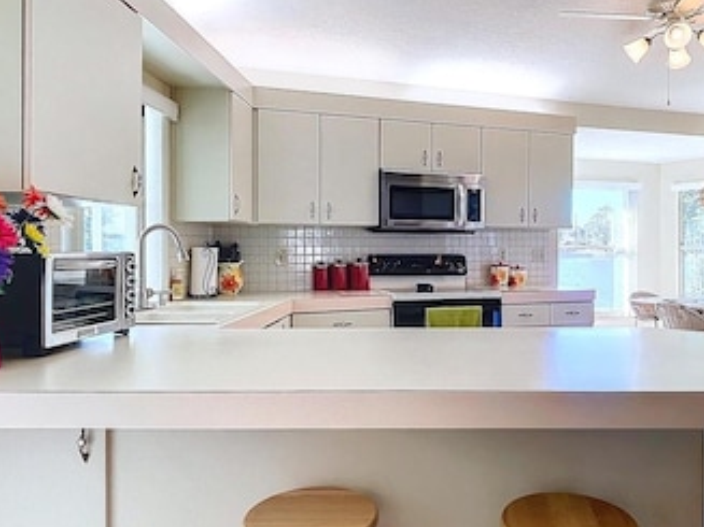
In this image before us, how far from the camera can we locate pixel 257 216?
12.8ft

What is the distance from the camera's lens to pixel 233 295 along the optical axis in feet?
12.3

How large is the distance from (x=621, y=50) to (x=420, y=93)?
1556 mm

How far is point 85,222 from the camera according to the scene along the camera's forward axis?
103 inches

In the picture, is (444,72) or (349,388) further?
(444,72)

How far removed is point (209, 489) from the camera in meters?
1.58

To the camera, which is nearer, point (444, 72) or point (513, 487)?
point (513, 487)

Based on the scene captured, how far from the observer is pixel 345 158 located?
3966 mm

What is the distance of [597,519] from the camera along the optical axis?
1293mm

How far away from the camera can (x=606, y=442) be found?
144cm

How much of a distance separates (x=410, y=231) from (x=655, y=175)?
4332mm

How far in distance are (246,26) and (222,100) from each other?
0.57m

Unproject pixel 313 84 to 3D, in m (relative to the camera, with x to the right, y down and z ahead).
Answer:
(-0.26, -1.34, 4.40)

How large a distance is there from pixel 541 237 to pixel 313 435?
355cm

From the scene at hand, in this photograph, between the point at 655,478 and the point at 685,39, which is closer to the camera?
the point at 655,478

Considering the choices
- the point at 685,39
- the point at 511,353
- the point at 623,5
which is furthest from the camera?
the point at 623,5

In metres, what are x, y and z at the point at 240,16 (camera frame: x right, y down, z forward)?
(-0.62, -1.45, 3.47)

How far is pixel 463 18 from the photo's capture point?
11.4ft

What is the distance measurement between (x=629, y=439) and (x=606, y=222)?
614cm

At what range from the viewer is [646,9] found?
3187mm

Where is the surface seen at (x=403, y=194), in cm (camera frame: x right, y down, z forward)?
(38, -48, 403)

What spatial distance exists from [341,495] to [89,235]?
68.3 inches

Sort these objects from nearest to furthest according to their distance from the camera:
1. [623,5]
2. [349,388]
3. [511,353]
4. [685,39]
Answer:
[349,388], [511,353], [685,39], [623,5]
